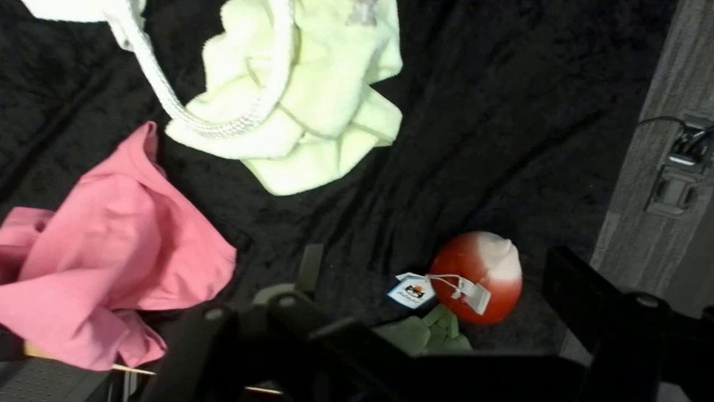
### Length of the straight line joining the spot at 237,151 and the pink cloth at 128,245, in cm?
About 11.7 cm.

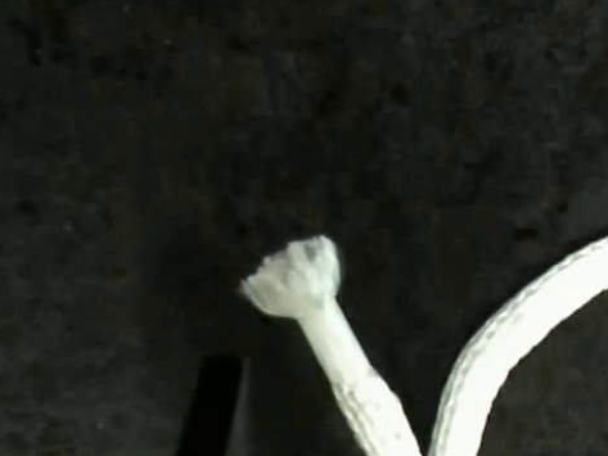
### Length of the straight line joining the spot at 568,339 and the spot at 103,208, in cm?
About 13.6 cm.

